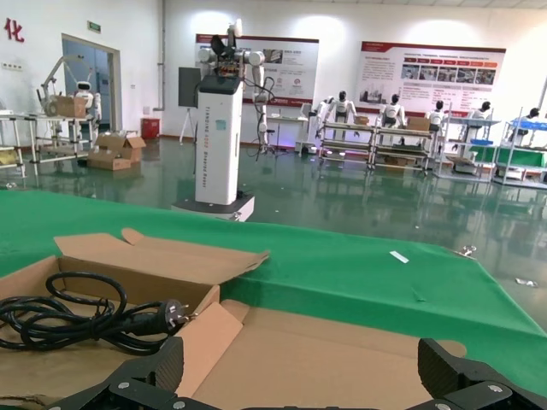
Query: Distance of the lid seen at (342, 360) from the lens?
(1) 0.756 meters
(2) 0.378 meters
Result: (2) 0.378 meters
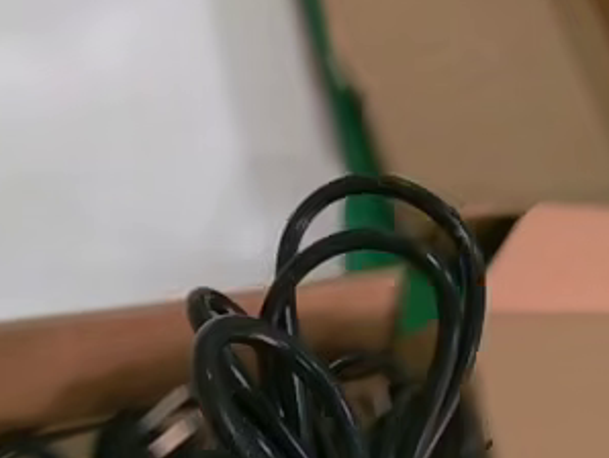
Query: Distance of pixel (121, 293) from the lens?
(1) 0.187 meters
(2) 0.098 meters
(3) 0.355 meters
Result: (3) 0.355 meters
